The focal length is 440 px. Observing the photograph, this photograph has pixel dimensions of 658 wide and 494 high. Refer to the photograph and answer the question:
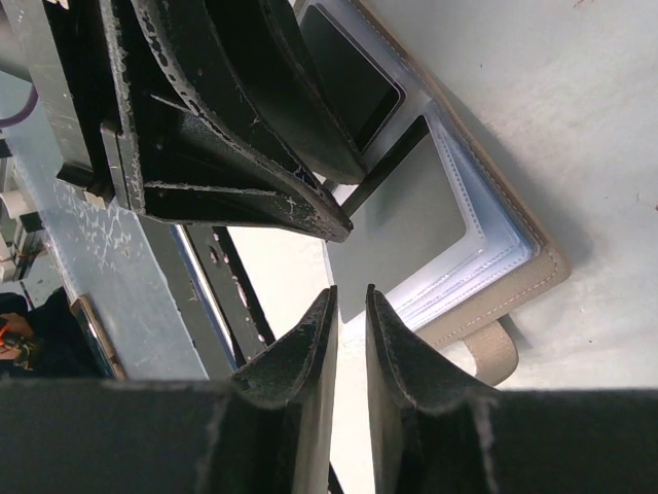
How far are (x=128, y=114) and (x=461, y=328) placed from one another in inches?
5.58

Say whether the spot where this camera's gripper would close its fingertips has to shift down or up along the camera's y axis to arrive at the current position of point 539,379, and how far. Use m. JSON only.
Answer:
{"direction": "down", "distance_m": 0.037}

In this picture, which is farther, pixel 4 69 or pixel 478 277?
pixel 478 277

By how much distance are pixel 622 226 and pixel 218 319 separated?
30.6 centimetres

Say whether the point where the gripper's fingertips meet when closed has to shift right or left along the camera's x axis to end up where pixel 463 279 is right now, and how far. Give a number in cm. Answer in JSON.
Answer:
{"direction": "right", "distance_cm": 4.5}

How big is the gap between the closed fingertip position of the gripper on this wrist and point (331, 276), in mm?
99

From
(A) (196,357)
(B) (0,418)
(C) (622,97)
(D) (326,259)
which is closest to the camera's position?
(B) (0,418)

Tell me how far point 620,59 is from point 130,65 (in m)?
0.133

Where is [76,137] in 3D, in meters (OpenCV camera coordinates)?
(-0.075, -0.033, 0.136)

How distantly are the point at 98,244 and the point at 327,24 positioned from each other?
0.453 m

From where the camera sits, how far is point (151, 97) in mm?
123

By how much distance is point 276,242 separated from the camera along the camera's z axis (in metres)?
0.279

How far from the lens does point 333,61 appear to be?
18.5 cm

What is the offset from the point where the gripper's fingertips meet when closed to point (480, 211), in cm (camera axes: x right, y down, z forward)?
(4.9, -3.0, 1.2)

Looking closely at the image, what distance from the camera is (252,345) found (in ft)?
1.123

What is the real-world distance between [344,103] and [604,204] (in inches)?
4.22

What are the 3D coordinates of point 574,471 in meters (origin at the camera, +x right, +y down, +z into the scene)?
(0.016, 0.015, 0.028)

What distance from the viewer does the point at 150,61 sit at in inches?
4.53

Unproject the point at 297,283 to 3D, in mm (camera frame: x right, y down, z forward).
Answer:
(-19, 23, 276)

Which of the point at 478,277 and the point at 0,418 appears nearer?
the point at 0,418

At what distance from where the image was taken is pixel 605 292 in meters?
0.146

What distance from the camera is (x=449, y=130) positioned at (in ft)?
0.541

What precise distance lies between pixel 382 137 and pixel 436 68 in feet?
0.110

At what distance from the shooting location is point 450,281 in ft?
0.576

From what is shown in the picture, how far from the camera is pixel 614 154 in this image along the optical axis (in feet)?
0.430

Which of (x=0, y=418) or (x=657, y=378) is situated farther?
(x=657, y=378)

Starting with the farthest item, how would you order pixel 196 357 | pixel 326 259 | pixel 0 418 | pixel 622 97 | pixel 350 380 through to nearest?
pixel 196 357
pixel 350 380
pixel 326 259
pixel 622 97
pixel 0 418
